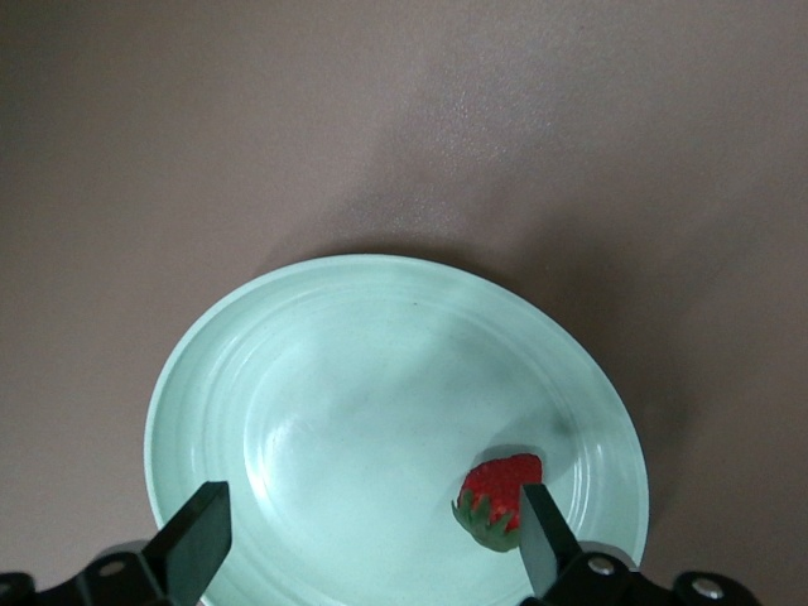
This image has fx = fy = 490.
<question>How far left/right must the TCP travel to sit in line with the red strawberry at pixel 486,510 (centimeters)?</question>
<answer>From here, 4.0 centimeters right.</answer>
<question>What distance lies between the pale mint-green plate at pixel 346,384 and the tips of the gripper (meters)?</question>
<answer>approx 0.050 meters</answer>
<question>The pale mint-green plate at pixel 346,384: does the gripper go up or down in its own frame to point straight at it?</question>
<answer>It's up.</answer>
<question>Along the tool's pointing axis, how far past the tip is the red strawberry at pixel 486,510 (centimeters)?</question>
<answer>Looks like 1.9 centimeters.</answer>
